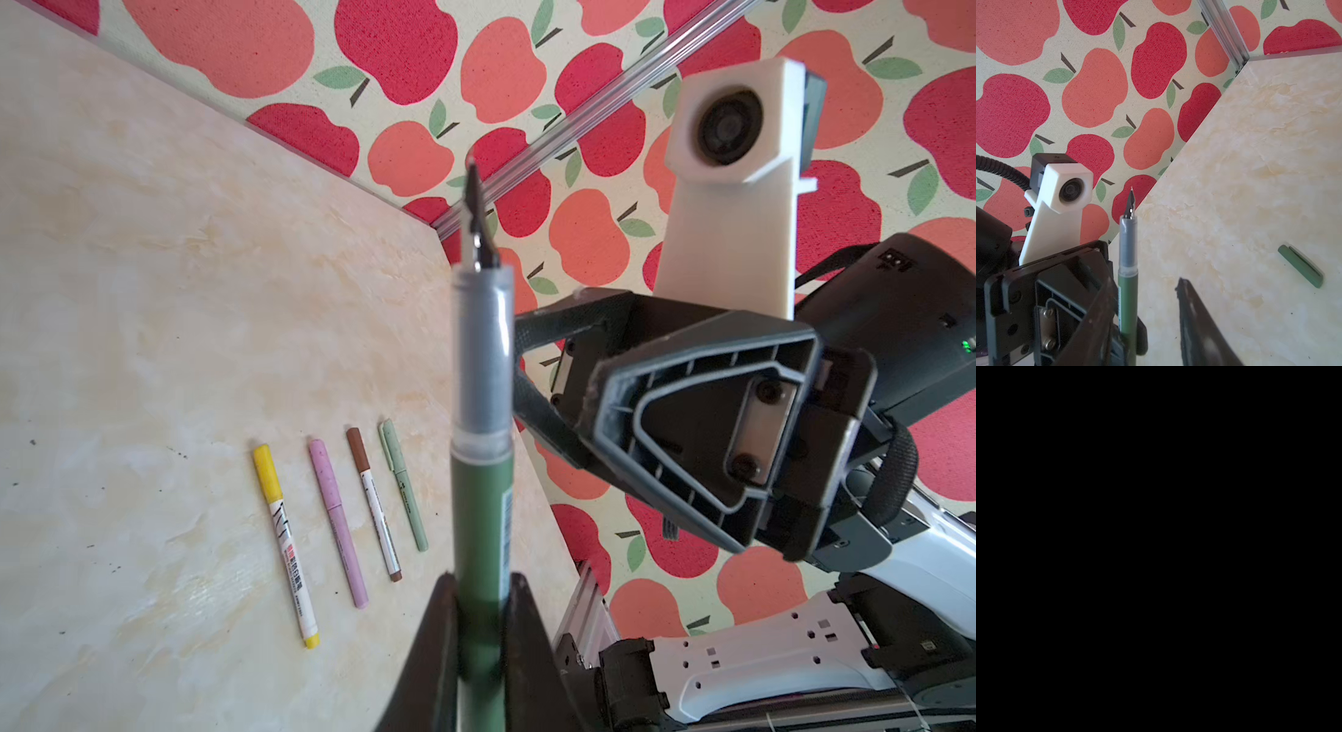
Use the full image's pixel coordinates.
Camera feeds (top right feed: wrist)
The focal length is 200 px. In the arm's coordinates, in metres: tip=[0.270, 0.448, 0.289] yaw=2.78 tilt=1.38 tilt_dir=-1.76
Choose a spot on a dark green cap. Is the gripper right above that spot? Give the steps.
Dark green cap: at (1301, 266)
Where the gripper would land: (1310, 364)
Offset right in the picture ~ 0.042 m, after correcting for the viewing angle (in raw pixels, the point is left of the landing spot)
Offset up in the picture ~ 0.086 m
Picture right, in the arm's axes = (cos(yaw), sin(yaw)) = (cos(2.78), sin(2.78)) = (-0.935, 0.354)
Picture up, in the arm's axes = (-sin(yaw), cos(yaw)) = (-0.354, -0.935)
Move = offset right * picture right + offset up * picture up = 0.042 * (-0.935, 0.354) + 0.086 * (-0.354, -0.935) = (-0.070, -0.066) m
Target = tip + move = (0.270, 0.448) + (-0.070, -0.066) = (0.200, 0.382) m
Length of the move = sqrt((-0.070)**2 + (-0.066)**2) = 0.096 m
Lined up (within 0.02 m)? 0.096 >= 0.02, so no
